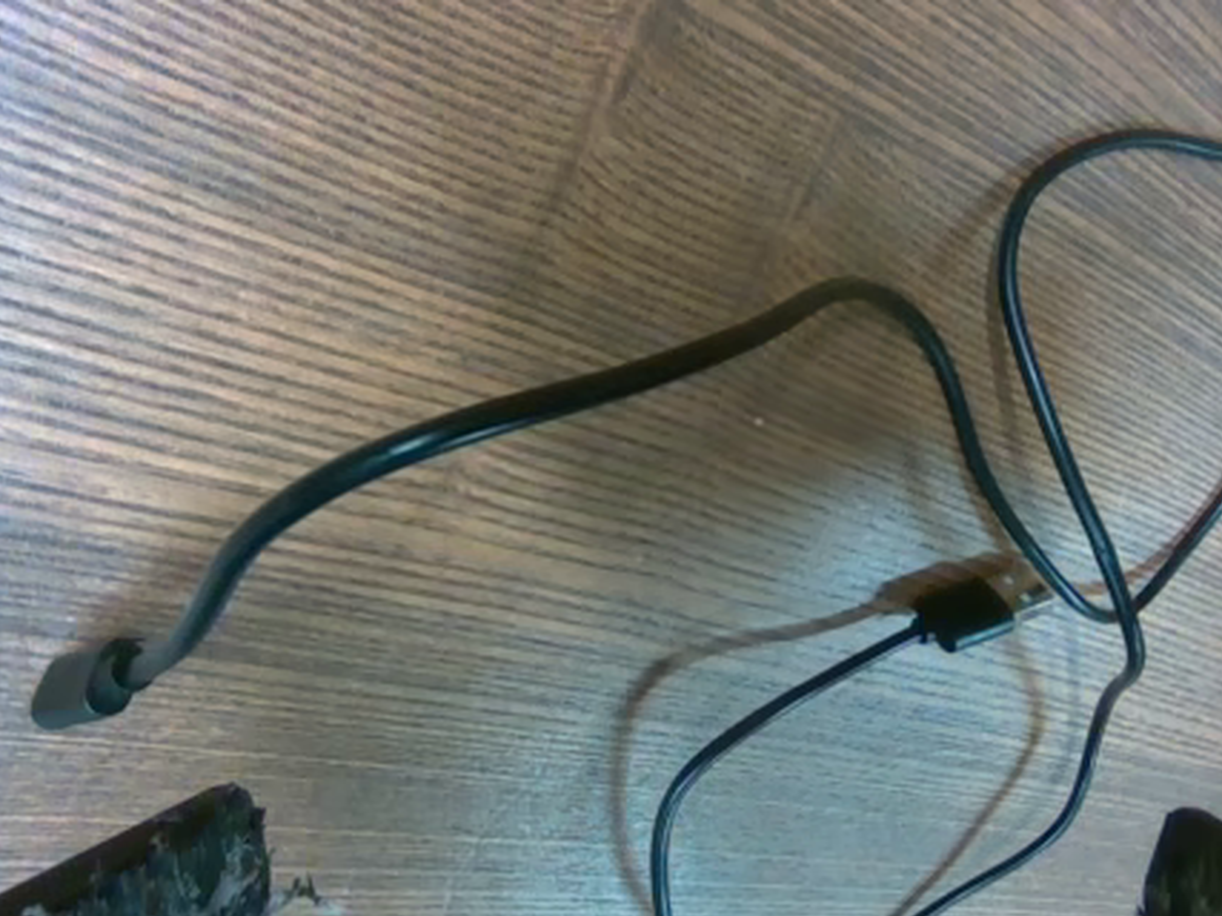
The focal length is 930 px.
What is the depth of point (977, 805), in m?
0.248
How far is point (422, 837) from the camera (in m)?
0.175
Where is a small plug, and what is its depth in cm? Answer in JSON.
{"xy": [84, 691], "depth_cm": 13.7}
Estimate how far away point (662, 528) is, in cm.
17.0
